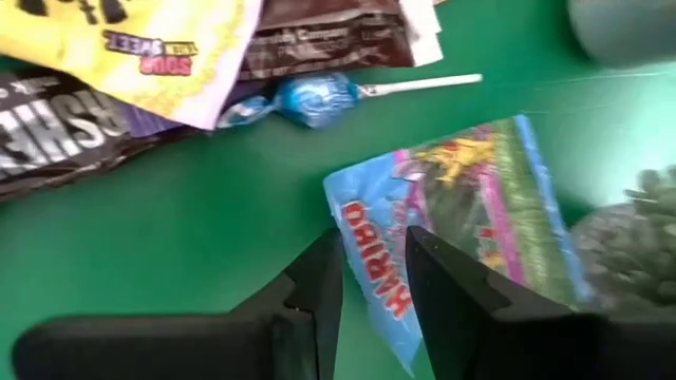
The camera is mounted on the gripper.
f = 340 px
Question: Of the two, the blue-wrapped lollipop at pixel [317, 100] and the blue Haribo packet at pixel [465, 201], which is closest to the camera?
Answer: the blue-wrapped lollipop

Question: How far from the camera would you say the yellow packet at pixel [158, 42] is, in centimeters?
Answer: 7.6 centimeters

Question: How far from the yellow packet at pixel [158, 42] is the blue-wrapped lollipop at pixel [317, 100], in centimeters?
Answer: 4.2 centimeters

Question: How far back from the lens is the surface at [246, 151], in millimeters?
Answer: 113 millimeters

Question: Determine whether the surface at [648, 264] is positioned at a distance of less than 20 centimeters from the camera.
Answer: yes

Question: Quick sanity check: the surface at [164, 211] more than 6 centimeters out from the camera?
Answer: yes

